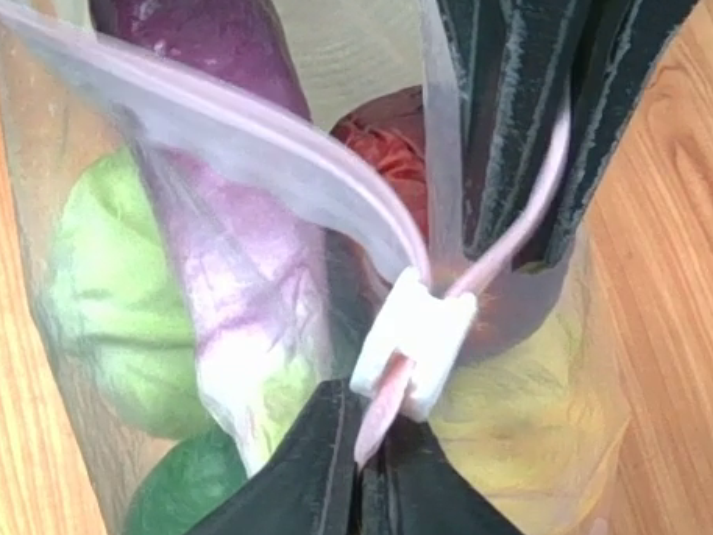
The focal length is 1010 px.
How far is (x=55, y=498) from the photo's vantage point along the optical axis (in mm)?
434

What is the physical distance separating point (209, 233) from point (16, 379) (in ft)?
1.010

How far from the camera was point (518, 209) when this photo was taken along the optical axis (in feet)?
0.483

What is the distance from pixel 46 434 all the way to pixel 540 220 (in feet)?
1.140

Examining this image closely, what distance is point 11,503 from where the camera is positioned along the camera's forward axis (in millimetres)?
434

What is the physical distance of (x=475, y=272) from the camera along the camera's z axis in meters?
0.137

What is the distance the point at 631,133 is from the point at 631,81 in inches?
14.98

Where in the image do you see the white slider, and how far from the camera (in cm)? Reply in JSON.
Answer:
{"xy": [415, 343], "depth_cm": 12.9}

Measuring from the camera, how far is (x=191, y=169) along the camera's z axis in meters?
0.176

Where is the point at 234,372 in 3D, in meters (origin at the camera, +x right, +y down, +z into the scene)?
(-0.022, 0.019, 0.180)

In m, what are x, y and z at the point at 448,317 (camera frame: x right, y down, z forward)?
(0.012, 0.007, 0.131)

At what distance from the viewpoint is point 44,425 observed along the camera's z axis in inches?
17.56

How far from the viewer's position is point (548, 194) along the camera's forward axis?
147mm

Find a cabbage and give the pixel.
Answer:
(117,289)

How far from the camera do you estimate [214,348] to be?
0.596ft
